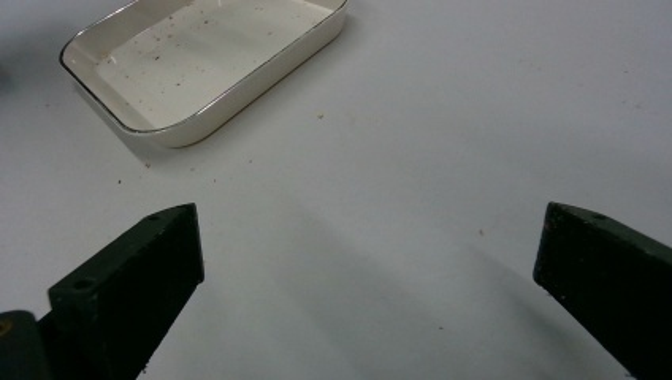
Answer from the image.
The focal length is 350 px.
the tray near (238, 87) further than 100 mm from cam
yes
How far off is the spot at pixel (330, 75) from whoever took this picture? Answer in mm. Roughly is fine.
186
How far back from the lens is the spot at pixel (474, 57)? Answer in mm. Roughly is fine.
173
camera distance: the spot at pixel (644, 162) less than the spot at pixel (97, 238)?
yes
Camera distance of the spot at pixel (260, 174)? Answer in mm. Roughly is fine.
155
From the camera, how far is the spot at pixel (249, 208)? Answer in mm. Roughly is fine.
145
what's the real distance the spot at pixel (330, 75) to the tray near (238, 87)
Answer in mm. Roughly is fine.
50
